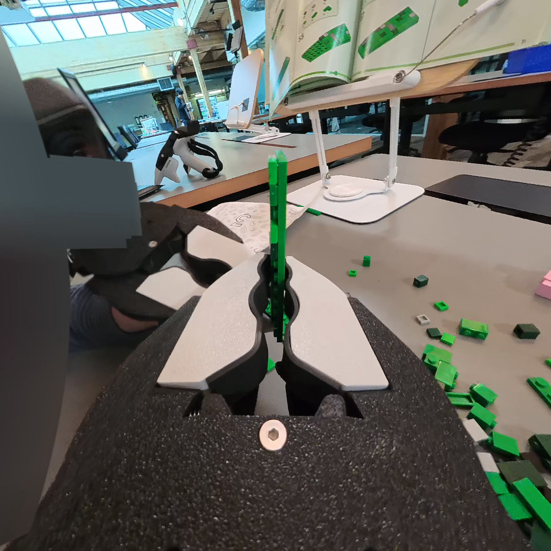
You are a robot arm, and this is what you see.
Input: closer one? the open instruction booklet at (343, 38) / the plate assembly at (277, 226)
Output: The plate assembly.
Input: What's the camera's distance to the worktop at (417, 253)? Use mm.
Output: 271mm.
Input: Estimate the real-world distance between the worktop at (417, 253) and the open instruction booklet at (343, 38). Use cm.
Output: 28.8cm.
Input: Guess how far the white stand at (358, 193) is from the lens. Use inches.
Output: 16.6in.
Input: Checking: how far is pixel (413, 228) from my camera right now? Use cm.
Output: 31.6cm.
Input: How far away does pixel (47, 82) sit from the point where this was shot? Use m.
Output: 0.106m.
